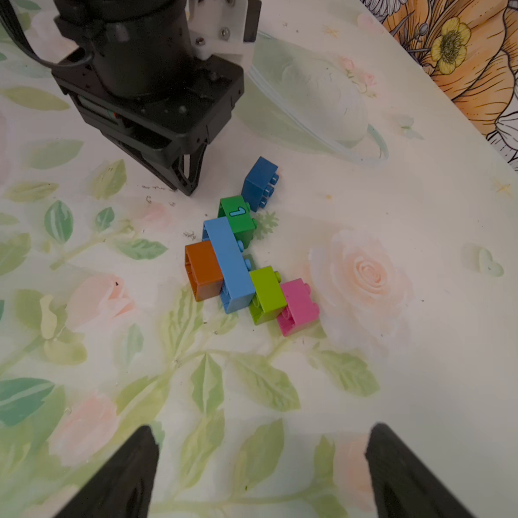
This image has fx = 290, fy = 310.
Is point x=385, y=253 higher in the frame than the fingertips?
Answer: yes
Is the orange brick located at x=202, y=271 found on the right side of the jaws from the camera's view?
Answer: no
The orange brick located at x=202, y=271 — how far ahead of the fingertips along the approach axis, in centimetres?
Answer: 12.3 cm
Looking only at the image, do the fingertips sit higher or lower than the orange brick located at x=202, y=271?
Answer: lower
